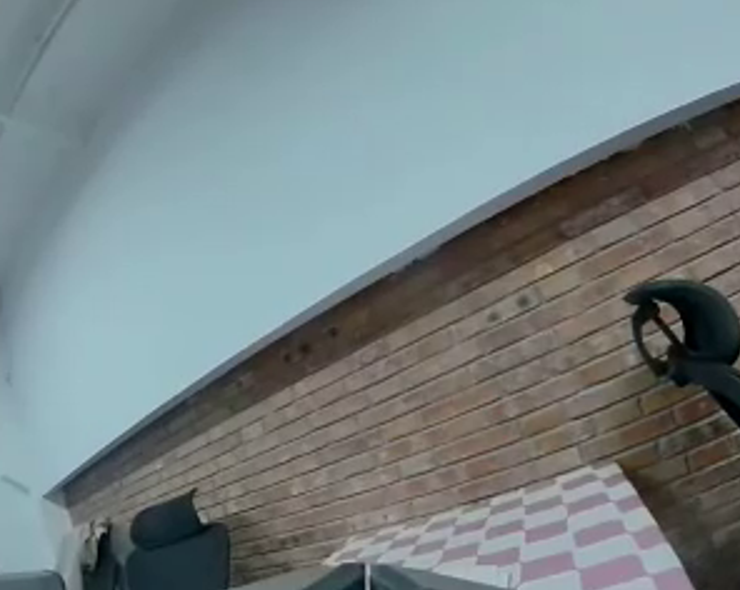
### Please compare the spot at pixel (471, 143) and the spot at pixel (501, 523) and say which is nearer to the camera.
the spot at pixel (501, 523)

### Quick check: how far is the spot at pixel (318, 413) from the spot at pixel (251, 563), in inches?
about 28.1 inches

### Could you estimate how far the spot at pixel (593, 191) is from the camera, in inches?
about 35.2 inches

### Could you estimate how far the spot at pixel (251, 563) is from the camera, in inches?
about 46.3 inches

